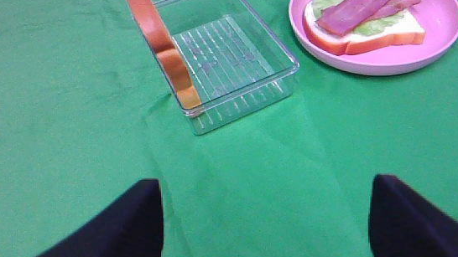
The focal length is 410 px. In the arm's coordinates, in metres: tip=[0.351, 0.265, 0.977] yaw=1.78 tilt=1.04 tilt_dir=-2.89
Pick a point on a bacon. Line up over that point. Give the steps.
Bacon: pixel (339, 18)
Going straight down, the gripper lands: below the image
Offset right in the image ≈ 0.082 m
Offset up in the image ≈ 0.337 m
Image right, in the arm's axes = (cos(yaw), sin(yaw)) = (cos(1.78), sin(1.78)) = (-0.208, 0.978)
Image up, in the arm's axes = (-sin(yaw), cos(yaw)) = (-0.978, -0.208)
Move = offset right · image right + offset up · image up = 0.082 · (-0.208, 0.978) + 0.337 · (-0.978, -0.208) = (-0.347, 0.010) m
Target = tip + move = (0.351, 0.265) + (-0.347, 0.010) = (0.004, 0.275) m
Distance to move = √((-0.347)² + 0.010²) = 0.347 m
Lined up before moving (within 0.02 m)? 0.347 ≥ 0.02, so no
